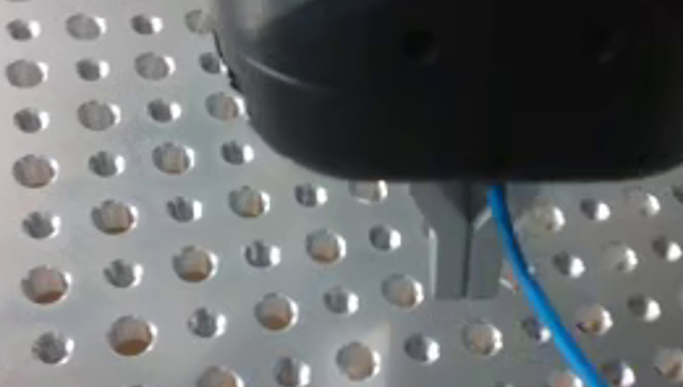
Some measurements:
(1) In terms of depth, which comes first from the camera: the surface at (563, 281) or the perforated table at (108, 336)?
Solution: perforated table at (108, 336)
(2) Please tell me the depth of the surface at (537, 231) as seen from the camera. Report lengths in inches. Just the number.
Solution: 7.5
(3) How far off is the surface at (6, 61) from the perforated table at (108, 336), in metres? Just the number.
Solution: 0.076
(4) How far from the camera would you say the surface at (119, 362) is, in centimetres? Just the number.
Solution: 15.6
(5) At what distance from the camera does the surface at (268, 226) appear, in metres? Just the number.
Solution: 0.179
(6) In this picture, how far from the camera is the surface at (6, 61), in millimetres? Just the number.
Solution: 195
